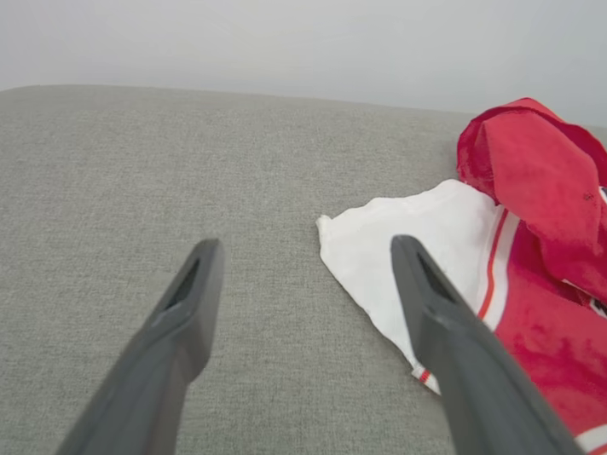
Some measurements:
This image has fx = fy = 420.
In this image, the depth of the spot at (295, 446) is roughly 21.5 cm.
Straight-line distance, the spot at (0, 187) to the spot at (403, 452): 33.8 cm.
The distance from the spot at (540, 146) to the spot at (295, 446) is 24.3 cm.
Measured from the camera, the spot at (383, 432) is 22.0 cm away.
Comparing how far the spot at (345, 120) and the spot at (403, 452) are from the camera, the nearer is the spot at (403, 452).
